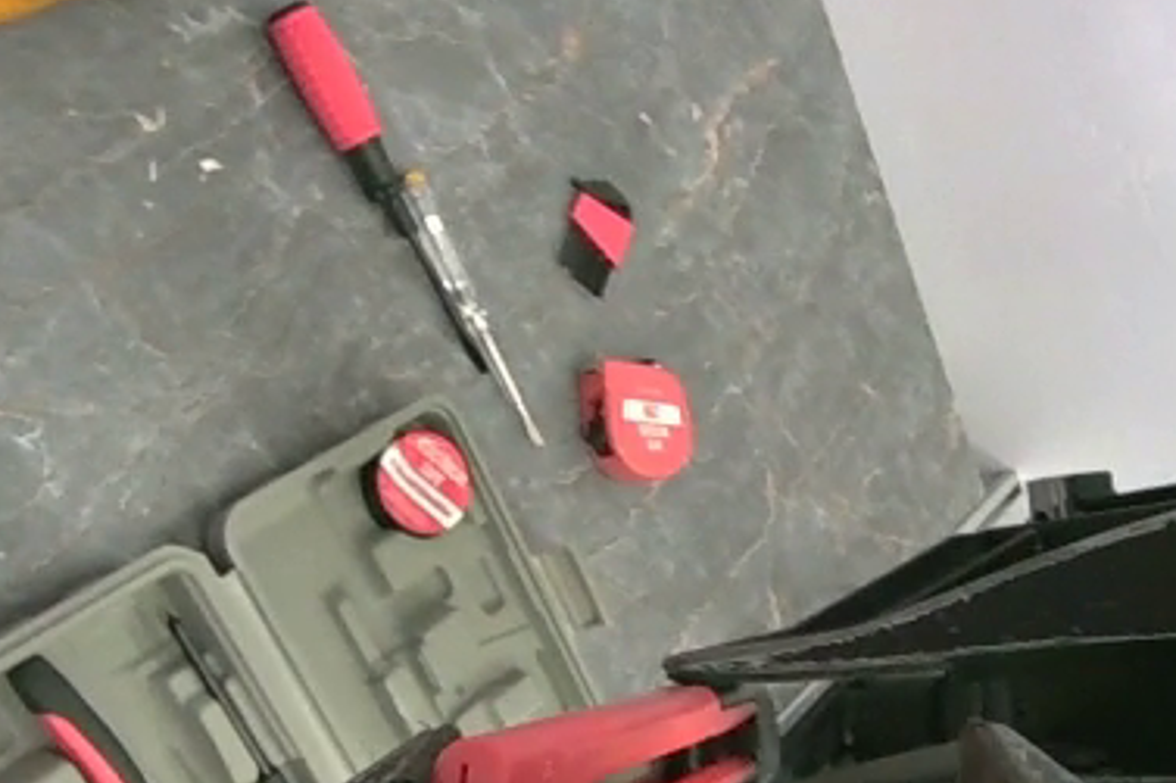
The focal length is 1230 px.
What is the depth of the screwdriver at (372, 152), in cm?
48.8
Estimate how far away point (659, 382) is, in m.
0.611
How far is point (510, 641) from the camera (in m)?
0.530
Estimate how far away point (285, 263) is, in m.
0.477
